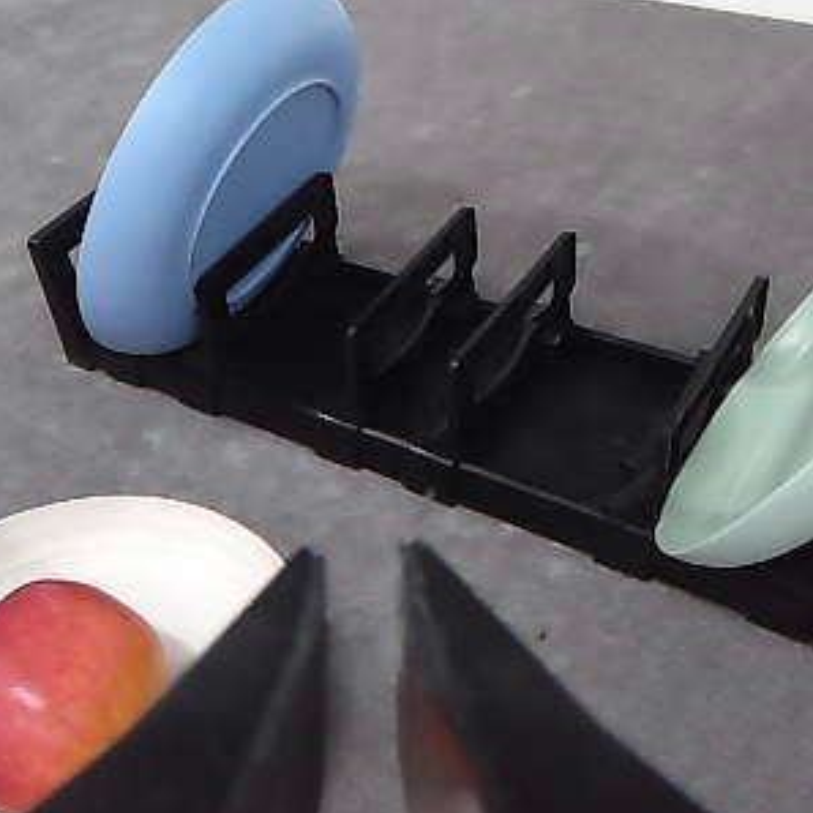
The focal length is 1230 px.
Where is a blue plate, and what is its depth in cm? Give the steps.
Position in the image: (246, 113)
Edge pixels: (83, 318), (340, 6)
Span in the image = √((340 − 83)² + (318 − 6)²) = 404 px
Physical span ≈ 18.3 cm
Depth = focal length × physical span / span in the image = 1230 × 18.3 / 404 = 55.7 cm
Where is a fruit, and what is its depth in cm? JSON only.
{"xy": [53, 672], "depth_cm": 40.4}
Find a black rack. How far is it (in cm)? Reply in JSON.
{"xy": [557, 426], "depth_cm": 55.3}
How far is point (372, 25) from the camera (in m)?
0.93
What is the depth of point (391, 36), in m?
0.90
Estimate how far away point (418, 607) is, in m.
0.11
